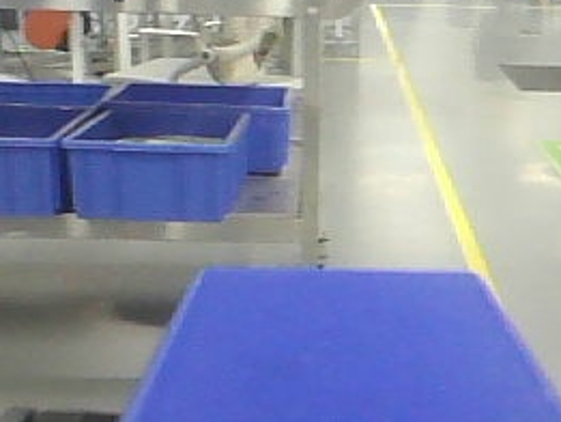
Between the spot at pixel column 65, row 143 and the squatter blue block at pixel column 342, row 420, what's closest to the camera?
the squatter blue block at pixel column 342, row 420
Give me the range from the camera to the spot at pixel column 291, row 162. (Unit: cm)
275.4 cm
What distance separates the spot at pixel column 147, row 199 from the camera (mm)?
2222 mm
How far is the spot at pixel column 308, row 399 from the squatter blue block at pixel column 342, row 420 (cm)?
0.5 cm
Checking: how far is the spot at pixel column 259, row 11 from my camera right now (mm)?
2181 mm
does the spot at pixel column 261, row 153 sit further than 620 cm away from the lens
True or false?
false
